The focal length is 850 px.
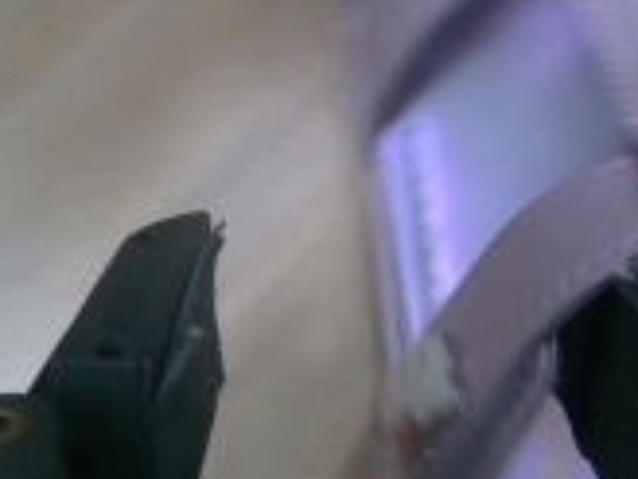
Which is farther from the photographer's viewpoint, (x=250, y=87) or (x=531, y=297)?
(x=250, y=87)

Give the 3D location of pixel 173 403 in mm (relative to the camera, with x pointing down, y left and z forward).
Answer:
(15, 14, 80)

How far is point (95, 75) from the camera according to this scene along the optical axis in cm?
15.3

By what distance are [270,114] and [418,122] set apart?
2.8 centimetres

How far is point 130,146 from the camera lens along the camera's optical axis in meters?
0.152

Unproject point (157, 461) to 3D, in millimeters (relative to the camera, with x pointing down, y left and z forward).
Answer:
(19, 14, 74)

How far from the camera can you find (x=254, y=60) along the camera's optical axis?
0.157 metres

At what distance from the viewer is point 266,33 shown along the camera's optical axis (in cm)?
15.8

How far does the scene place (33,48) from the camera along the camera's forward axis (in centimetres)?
15.2

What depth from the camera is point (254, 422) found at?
148 mm

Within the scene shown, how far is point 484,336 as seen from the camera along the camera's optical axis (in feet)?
0.286

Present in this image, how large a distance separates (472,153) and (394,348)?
3.7 cm

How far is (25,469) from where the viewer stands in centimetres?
6.4

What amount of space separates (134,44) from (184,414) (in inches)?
3.52

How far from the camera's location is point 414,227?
14.5cm

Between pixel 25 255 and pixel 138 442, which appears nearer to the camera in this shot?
pixel 138 442

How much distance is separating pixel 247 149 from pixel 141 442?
3.49 inches

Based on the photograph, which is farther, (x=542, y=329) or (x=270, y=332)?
(x=270, y=332)

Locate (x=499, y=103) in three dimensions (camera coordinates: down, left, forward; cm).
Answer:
(-2.2, -2.9, 13.5)

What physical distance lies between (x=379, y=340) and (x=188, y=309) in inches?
2.75
